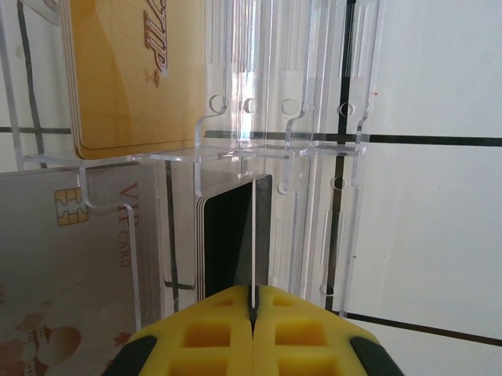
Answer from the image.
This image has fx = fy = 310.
- vertical error from the gripper's centerline to the grey chip card at x=71, y=259, wrist view: up by 1 cm
- vertical error from the gripper's centerline to the tan-orange card at x=134, y=70, wrist view: up by 6 cm
- the grey chip card at x=71, y=259 left-right offset from the jaws: left by 6 cm
- lateral correction for the tan-orange card at x=134, y=70: left
